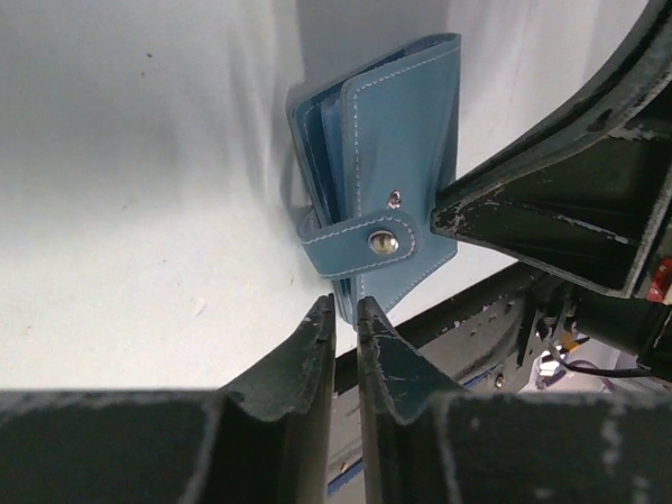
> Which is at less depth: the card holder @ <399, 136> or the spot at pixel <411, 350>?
The spot at pixel <411, 350>.
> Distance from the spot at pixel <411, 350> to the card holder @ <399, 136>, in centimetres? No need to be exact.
9 centimetres.
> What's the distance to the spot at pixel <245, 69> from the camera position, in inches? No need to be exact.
6 inches.
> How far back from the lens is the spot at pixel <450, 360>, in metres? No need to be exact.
0.30 metres.
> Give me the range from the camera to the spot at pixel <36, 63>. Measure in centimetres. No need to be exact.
11 centimetres.
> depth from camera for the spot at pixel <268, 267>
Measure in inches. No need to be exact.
7 inches.
